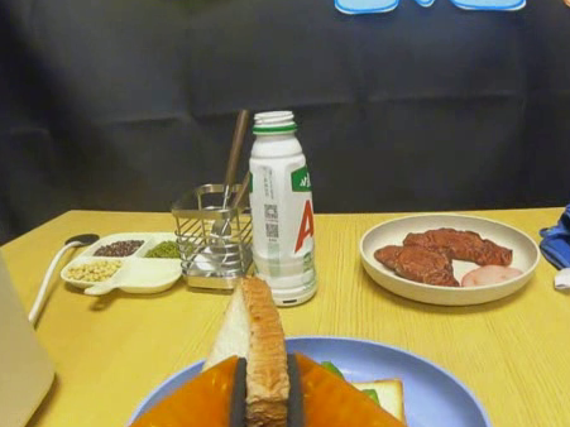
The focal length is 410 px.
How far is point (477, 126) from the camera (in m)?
0.660
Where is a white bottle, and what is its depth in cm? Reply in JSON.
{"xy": [283, 212], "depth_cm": 37.3}
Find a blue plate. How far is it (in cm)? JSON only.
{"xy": [442, 396], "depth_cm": 21.4}
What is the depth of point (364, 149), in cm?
71.2
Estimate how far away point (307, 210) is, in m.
0.383
